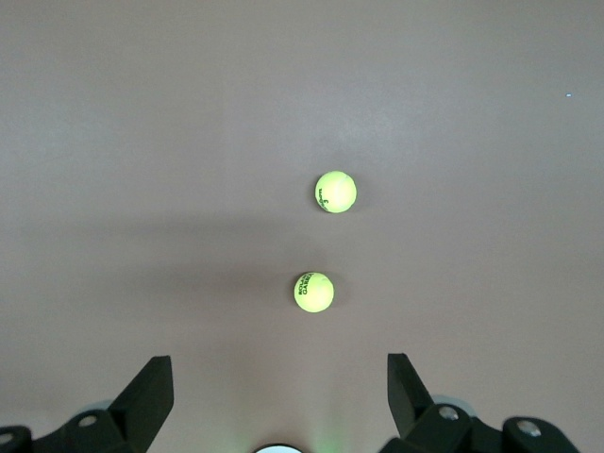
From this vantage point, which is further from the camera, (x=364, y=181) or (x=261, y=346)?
(x=261, y=346)

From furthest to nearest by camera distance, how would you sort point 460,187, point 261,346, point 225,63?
point 261,346, point 460,187, point 225,63

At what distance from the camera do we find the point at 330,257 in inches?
25.70

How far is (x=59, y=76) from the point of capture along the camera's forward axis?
59.0 cm

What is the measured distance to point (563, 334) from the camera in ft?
2.25

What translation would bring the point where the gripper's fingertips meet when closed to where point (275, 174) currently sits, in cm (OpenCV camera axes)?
(-3.9, -15.2, 46.2)

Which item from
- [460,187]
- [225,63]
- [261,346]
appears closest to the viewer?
[225,63]

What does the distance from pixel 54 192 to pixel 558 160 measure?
87.4 cm

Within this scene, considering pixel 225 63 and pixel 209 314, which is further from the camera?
pixel 209 314

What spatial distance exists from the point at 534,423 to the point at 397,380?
4.6 cm

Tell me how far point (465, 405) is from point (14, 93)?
98.1cm

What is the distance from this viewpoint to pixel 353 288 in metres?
0.66

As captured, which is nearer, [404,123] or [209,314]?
[404,123]

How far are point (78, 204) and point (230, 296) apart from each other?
30.8 cm

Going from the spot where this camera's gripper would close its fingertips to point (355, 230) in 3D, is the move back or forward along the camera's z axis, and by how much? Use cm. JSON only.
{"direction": "forward", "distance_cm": 48.1}

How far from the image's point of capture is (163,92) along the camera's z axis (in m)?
0.60

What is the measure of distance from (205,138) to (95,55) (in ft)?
0.71

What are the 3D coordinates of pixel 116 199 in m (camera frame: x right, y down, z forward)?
(-0.324, -0.049, 0.627)

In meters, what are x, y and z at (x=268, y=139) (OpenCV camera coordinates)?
(-0.060, -0.150, 0.615)

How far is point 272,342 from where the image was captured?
0.68 m

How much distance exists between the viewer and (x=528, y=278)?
66.6 cm

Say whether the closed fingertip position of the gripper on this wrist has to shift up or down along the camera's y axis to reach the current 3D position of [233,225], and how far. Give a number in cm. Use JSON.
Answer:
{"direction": "up", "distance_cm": 6.5}

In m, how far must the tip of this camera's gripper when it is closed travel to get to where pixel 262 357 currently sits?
0.56

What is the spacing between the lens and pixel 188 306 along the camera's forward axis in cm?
66.4

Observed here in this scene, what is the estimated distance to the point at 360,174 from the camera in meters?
0.63

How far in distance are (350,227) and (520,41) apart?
1.359 feet

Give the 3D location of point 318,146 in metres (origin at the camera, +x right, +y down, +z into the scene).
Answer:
(0.024, -0.138, 0.619)
